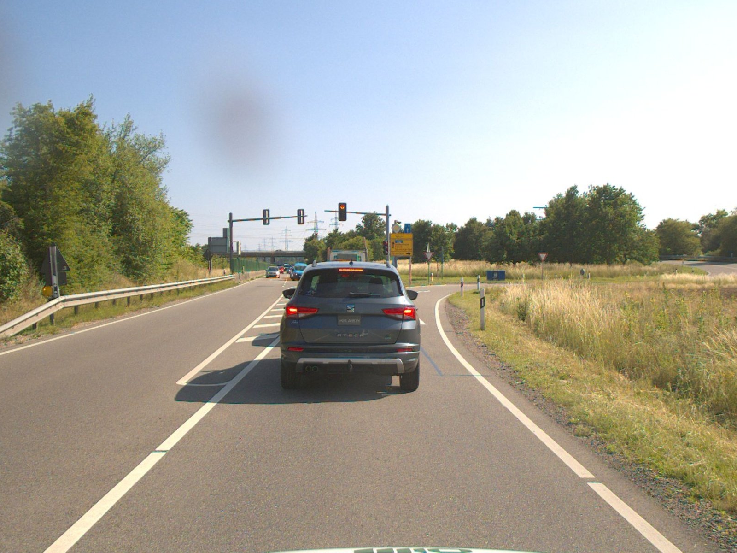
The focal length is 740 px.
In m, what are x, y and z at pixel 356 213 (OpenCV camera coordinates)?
(-0.96, -4.85, 59.97)

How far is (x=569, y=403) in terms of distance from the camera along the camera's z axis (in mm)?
8891

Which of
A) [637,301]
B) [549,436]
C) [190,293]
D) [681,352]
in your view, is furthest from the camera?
[190,293]

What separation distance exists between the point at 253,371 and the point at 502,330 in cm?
896

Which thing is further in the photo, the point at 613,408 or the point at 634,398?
the point at 634,398

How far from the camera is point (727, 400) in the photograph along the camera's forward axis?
30.0 feet

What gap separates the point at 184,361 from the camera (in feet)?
40.3

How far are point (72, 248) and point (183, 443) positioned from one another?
21834 millimetres

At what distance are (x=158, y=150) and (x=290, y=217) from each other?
99.8 feet

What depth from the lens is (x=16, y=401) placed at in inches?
341

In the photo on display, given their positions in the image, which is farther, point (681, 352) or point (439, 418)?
point (681, 352)

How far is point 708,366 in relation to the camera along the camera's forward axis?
33.3 feet

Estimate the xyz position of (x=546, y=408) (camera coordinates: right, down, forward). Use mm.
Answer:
(2080, 1470, 8689)

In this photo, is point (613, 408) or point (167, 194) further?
point (167, 194)

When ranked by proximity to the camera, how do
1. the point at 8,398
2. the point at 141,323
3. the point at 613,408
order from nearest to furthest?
1. the point at 613,408
2. the point at 8,398
3. the point at 141,323

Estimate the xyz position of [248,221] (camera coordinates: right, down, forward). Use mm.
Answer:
(-11206, -4904, 69897)

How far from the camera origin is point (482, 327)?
19550 mm

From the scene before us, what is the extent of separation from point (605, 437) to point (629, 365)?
5.47 metres

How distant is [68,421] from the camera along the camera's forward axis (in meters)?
7.51

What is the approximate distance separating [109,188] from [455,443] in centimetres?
3158

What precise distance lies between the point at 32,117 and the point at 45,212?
10.9 ft

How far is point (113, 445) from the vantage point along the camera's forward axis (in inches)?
256

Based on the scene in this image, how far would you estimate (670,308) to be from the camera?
50.6 ft
